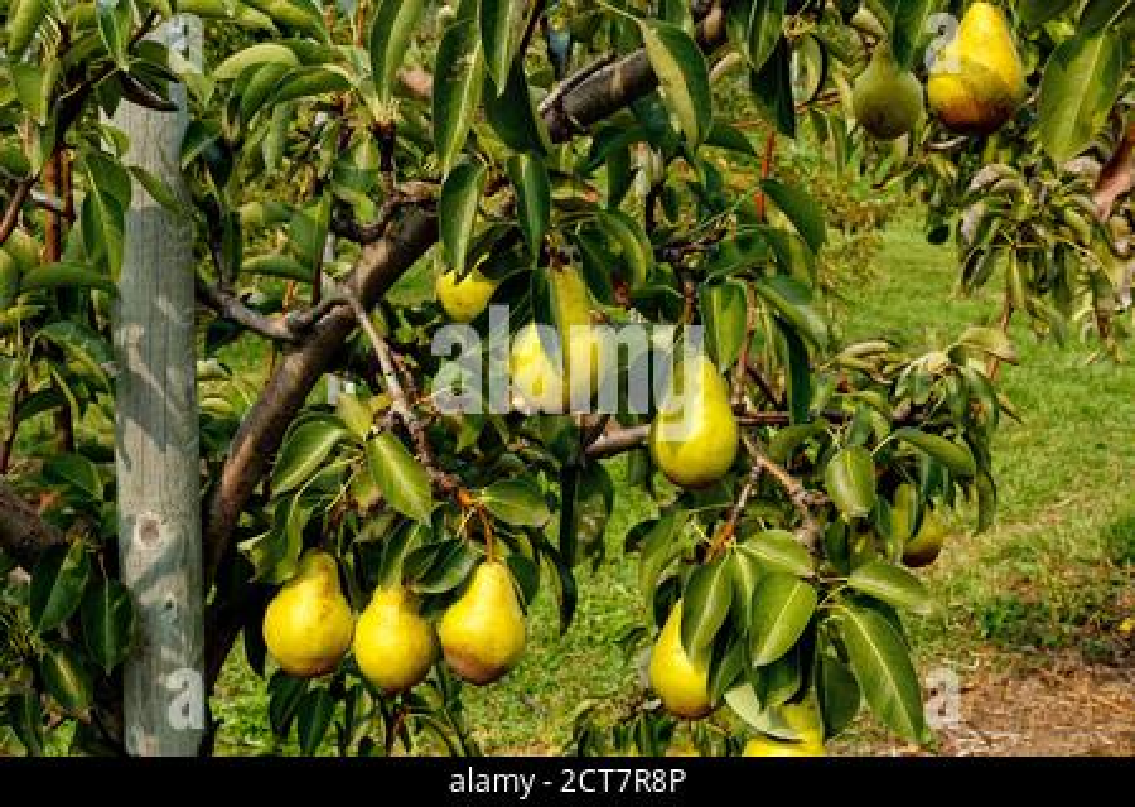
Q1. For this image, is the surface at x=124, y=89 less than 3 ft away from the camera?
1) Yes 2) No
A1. 2

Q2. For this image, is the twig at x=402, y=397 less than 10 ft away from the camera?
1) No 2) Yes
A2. 2

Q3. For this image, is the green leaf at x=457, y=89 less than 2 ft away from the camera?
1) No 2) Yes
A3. 1

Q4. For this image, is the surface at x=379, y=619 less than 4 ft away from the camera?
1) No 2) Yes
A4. 1

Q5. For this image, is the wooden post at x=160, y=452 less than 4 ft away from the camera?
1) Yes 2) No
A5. 2

